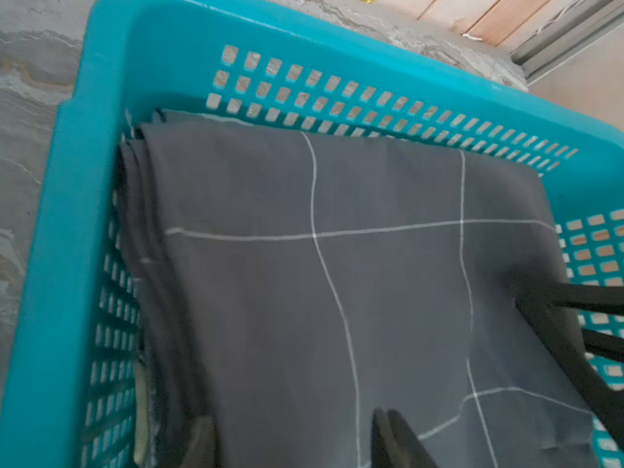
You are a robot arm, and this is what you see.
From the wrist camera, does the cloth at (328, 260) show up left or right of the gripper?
right

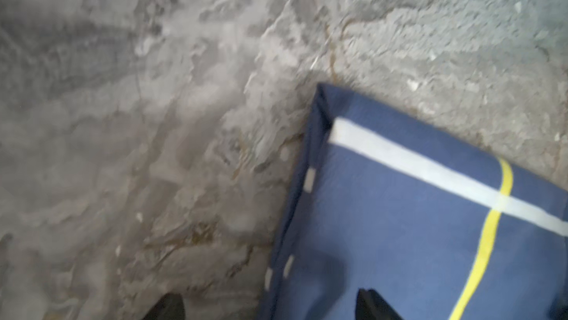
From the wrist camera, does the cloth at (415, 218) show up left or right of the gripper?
right

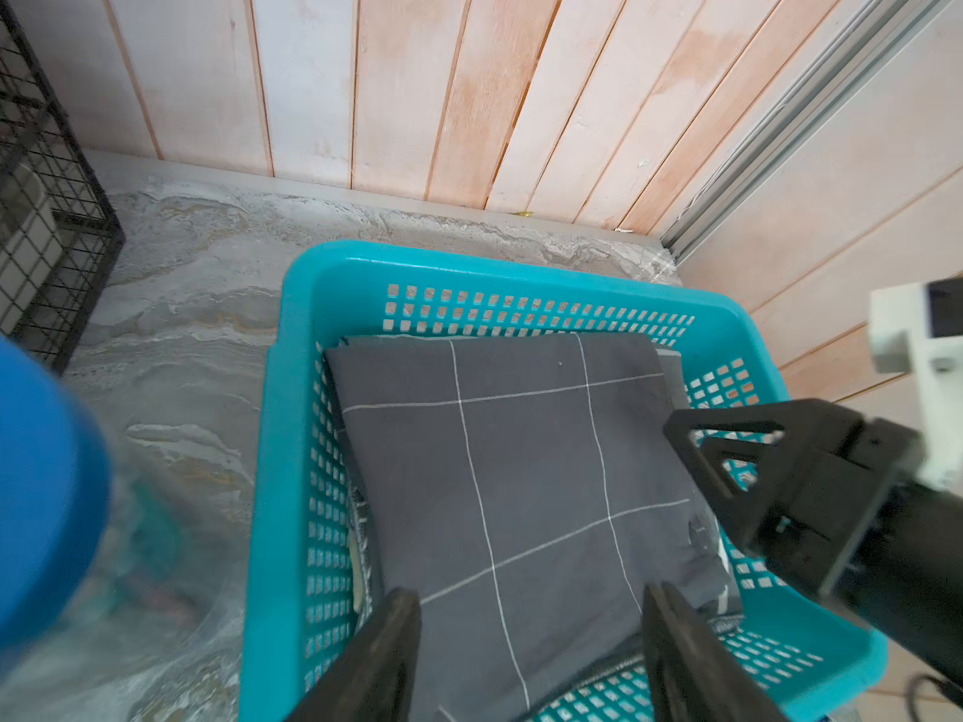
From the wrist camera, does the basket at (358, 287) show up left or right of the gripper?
left

